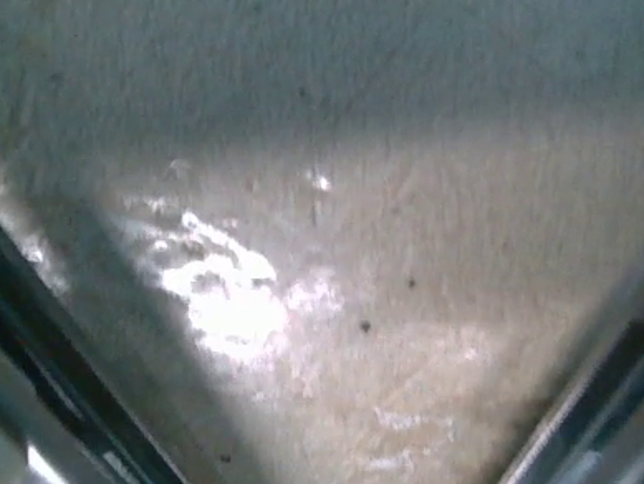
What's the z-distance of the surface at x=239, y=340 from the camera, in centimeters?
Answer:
8.5 cm
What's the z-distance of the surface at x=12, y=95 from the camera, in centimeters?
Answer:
6.9 cm
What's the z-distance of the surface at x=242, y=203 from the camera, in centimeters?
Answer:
7.5 cm
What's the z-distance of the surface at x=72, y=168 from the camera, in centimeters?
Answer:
7.3 cm
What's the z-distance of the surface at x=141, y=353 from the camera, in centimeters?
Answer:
8.6 cm
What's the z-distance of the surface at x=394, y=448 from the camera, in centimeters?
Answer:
9.4 cm
